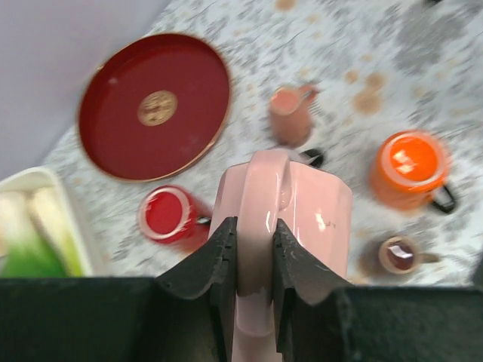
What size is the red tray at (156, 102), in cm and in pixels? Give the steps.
Real span ≈ 29.9 cm
Edges: (97, 166), (214, 49)
Span in the image = sqrt((214 - 97)^2 + (166 - 49)^2) = 165 px
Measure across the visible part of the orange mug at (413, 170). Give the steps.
Real span ≈ 10.4 cm
Edges: (411, 209), (417, 130)
Span in the image = sqrt((417 - 411)^2 + (209 - 130)^2) = 79 px
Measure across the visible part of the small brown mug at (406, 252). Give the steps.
Real span ≈ 3.9 cm
Edges: (400, 236), (414, 270)
Span in the image = sqrt((414 - 400)^2 + (270 - 236)^2) = 37 px
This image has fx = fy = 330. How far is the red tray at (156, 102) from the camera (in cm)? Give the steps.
Distance from the camera = focal length * real span / span in the image = 330 * 29.9 / 165 = 59.8 cm
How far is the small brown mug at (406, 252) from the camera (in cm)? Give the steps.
Distance from the camera = focal length * real span / span in the image = 330 * 3.9 / 37 = 34.8 cm
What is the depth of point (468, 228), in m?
0.434
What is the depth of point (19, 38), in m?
0.501
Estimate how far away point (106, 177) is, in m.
0.574
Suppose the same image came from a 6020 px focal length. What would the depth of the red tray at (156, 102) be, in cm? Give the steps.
Distance from the camera = focal length * real span / span in the image = 6020 * 29.9 / 165 = 1090.9 cm
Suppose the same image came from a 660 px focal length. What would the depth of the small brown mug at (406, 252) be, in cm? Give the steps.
Distance from the camera = focal length * real span / span in the image = 660 * 3.9 / 37 = 69.6 cm
